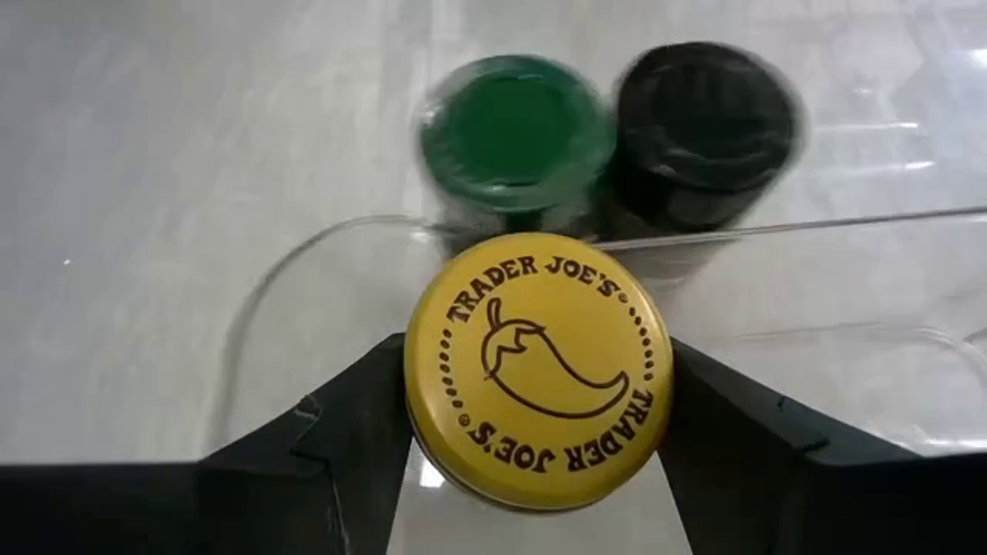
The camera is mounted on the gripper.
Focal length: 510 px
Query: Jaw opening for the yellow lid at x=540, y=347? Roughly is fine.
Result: 0.05 meters
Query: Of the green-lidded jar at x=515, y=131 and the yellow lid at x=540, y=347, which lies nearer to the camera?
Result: the yellow lid
